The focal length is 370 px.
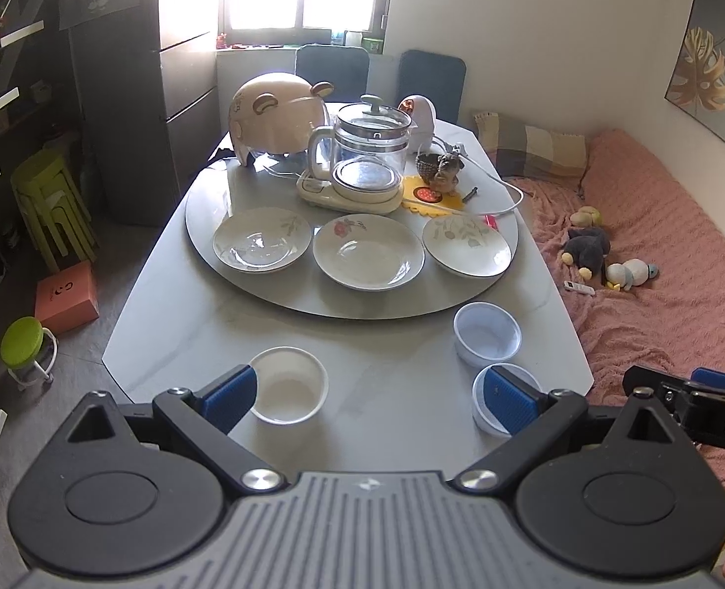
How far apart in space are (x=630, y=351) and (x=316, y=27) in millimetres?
2117

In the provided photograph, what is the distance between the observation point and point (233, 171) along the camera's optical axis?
0.895 metres

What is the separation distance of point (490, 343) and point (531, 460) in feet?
1.934

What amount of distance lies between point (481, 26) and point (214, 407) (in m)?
2.084

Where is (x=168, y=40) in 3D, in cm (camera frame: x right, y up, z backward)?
(-82.9, 106.7, -116.4)

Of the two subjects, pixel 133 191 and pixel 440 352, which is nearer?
pixel 440 352

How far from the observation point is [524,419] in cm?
10.9

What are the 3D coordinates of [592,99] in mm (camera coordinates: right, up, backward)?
(1334, 1135, -1672)

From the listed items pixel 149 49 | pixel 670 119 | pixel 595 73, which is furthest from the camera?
pixel 595 73

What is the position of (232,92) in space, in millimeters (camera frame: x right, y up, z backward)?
(-717, 1104, -1763)

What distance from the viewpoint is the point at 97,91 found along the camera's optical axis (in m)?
1.240

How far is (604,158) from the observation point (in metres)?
1.712

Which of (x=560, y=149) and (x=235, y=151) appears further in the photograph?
(x=560, y=149)

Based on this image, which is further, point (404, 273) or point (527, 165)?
point (527, 165)

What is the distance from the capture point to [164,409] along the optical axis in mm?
84

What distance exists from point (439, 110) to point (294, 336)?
168.0 cm

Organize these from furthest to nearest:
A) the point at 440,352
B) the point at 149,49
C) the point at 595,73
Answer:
the point at 595,73 > the point at 149,49 > the point at 440,352

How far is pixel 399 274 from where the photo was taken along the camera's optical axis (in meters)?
0.678

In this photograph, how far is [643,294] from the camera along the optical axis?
1299 mm

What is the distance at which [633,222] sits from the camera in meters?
1.464

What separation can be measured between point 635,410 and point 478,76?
2088mm

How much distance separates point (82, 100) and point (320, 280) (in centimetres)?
169.2

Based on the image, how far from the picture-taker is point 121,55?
1.129 metres
